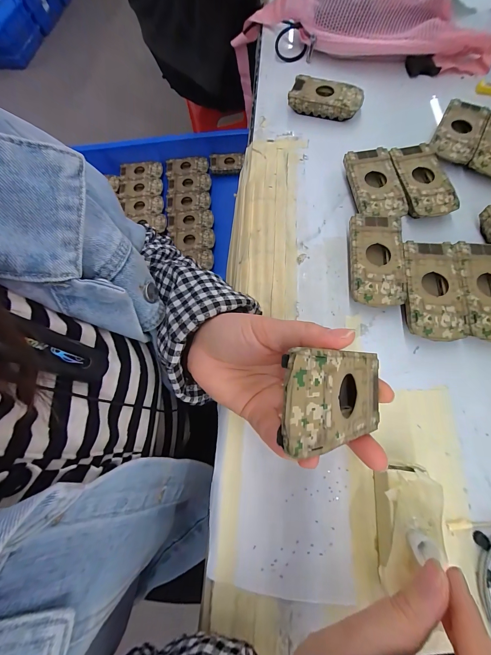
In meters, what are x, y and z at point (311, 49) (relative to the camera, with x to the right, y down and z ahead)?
(0.104, -0.437, 0.360)

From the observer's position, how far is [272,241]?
28.7cm

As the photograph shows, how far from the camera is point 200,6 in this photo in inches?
19.15

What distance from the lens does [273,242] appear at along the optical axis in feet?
0.941

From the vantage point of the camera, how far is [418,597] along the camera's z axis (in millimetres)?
149

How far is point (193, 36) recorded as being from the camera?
0.572 m

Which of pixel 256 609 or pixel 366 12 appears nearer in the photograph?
pixel 256 609

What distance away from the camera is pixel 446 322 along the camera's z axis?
22.5cm

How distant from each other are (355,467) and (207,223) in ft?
1.692

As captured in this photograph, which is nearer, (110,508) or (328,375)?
(328,375)

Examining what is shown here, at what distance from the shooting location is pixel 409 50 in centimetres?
31.0

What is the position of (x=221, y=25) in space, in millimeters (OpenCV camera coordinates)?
(-47, -627, 488)

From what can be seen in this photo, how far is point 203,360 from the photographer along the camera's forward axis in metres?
0.208

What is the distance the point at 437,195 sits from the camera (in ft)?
0.840

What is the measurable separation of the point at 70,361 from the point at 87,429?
4.5 centimetres

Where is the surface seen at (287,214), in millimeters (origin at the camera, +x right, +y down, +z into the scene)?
(52, -137, 301)

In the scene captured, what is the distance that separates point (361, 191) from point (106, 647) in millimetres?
453

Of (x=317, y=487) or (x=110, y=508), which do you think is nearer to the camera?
(x=110, y=508)

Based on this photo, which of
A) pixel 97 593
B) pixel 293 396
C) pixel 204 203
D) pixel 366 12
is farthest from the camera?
pixel 204 203

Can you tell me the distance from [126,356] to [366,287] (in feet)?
0.698

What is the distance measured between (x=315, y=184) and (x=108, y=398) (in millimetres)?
310

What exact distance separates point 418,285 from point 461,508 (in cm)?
18.0

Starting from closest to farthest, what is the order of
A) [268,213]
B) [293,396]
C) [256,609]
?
[293,396], [256,609], [268,213]
